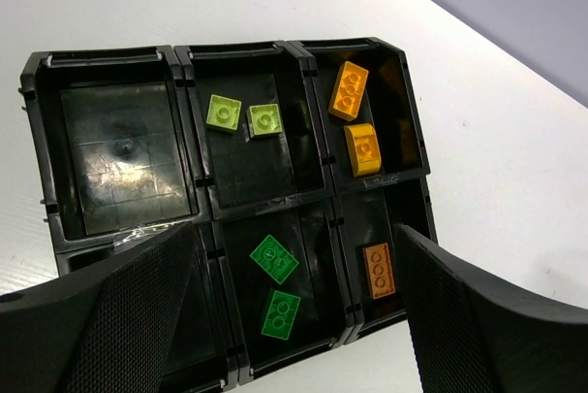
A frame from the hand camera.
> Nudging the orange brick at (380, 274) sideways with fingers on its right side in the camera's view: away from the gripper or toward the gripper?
Toward the gripper
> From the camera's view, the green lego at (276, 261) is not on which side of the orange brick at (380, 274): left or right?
Right
